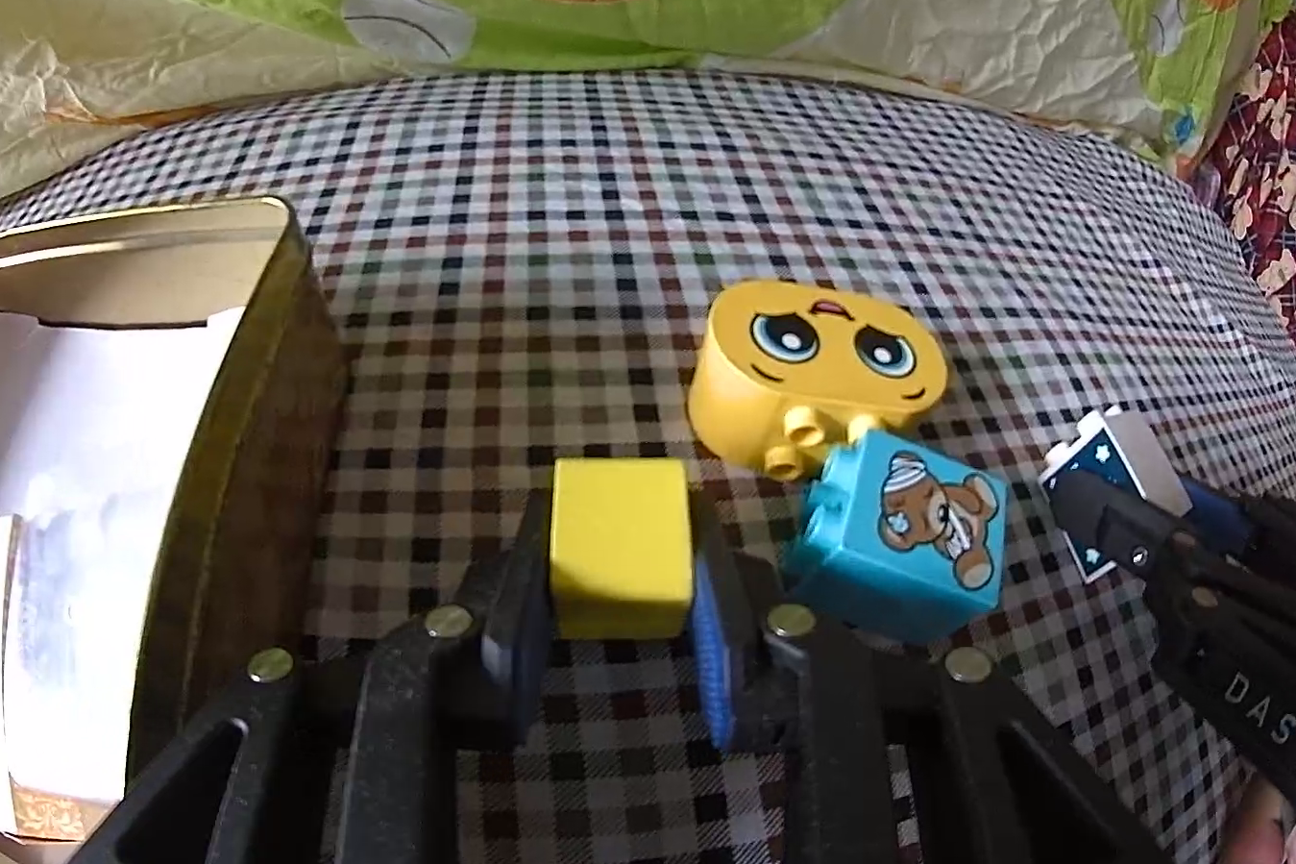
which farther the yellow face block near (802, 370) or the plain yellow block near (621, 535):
The yellow face block
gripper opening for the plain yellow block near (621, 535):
1.0 inches
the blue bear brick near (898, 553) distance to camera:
3.9 inches
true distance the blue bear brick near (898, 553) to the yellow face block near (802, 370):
1.8 inches
